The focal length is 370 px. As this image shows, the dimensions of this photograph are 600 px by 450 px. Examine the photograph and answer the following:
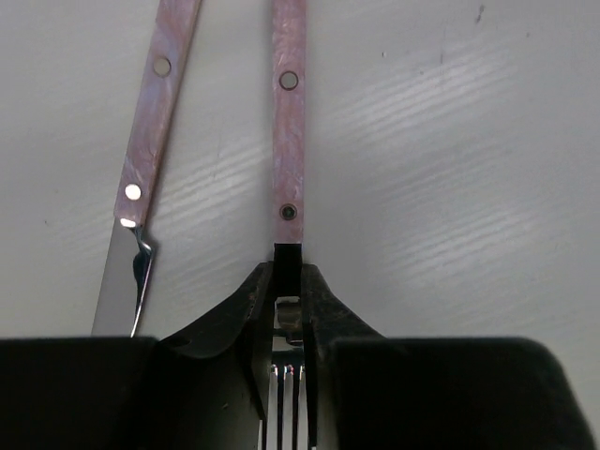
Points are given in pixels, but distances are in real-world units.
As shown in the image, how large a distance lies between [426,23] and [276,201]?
84 mm

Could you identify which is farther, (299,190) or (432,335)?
(432,335)

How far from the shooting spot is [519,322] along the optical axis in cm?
15.8

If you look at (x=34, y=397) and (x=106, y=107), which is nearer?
(x=34, y=397)

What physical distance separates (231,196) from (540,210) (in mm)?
125

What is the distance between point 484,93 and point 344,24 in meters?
0.058

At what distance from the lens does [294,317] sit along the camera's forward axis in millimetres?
151

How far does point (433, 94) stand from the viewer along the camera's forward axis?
0.137 meters

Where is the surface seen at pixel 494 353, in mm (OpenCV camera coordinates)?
(17, 11, 32)

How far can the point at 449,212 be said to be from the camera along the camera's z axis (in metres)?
0.148

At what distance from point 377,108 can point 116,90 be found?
0.098 m

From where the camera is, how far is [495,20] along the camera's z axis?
131mm

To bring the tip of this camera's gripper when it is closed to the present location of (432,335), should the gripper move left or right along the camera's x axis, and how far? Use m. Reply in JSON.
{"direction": "right", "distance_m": 0.063}

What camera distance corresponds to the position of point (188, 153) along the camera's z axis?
14.3 centimetres

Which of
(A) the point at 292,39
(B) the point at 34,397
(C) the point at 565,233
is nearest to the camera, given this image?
(B) the point at 34,397

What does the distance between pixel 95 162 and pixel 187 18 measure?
65 mm

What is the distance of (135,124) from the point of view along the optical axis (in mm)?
136

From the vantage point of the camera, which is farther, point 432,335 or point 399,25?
point 432,335

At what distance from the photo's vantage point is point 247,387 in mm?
77

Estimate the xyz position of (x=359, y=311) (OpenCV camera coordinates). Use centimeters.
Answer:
(2.4, 3.5, 15.8)

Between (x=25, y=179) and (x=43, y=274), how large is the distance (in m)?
0.040

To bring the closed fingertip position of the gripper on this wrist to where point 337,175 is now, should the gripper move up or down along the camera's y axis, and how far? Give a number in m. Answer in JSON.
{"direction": "up", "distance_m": 0.038}

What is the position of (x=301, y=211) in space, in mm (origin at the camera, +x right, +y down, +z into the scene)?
(0, -7, 141)

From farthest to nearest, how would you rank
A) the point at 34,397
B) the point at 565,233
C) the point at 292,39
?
the point at 565,233 > the point at 292,39 > the point at 34,397

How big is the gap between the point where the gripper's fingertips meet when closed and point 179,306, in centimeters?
5.1

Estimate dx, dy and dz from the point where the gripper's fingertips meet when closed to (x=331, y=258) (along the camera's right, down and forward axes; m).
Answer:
(0.018, -0.005, 0.003)

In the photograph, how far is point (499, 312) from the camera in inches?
6.20
